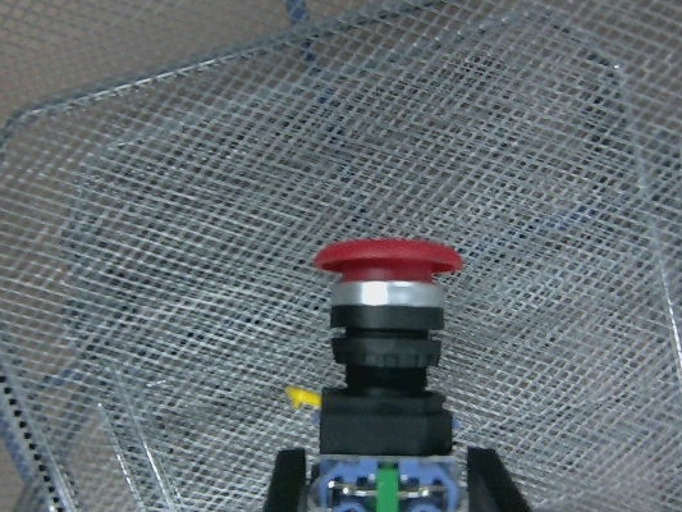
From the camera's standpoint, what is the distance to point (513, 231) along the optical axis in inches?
10.51

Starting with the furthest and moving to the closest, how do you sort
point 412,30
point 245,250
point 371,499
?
point 412,30
point 245,250
point 371,499

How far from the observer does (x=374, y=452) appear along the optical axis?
0.455 ft

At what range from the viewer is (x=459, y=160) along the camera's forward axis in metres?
0.269

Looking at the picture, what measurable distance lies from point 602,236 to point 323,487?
19.1 cm

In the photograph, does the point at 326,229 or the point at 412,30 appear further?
the point at 412,30

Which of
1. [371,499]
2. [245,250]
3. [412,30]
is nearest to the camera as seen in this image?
[371,499]

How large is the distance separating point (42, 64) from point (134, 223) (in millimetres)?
102

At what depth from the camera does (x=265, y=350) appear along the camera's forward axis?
26.6cm

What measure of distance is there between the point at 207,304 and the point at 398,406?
143 millimetres

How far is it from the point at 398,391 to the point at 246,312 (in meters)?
0.131

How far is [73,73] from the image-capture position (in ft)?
0.988

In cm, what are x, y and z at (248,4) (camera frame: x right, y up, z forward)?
(-4.6, 12.5, 29.6)

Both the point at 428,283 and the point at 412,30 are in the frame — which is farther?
the point at 412,30

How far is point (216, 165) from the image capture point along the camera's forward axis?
0.283 m

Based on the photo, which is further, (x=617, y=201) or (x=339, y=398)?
(x=617, y=201)

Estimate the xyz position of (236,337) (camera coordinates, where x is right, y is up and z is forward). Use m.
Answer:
(-0.047, -0.036, 0.265)

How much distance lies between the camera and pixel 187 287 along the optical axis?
264 mm

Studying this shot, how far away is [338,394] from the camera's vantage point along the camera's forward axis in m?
0.146

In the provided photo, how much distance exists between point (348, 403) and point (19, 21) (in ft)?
0.894

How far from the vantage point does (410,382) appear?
14.6cm

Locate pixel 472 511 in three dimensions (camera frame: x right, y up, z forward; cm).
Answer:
(3.3, -6.4, 14.7)

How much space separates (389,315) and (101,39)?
0.238m
